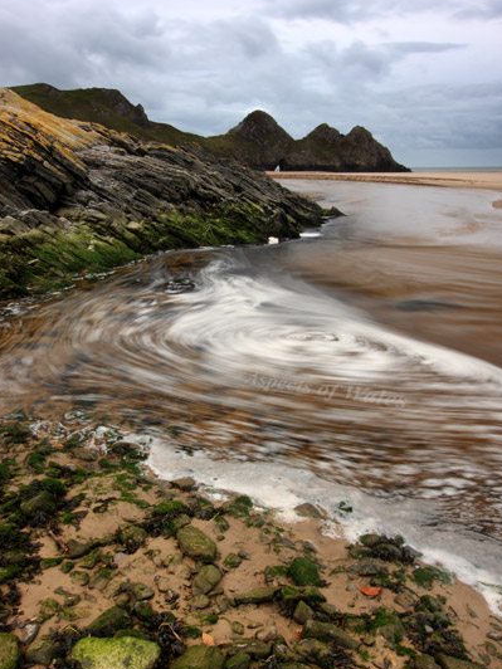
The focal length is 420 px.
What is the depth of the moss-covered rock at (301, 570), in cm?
283.9
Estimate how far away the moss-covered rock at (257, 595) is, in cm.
265.0
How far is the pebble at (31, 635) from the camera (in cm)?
232.2
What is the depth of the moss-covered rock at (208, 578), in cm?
276.0
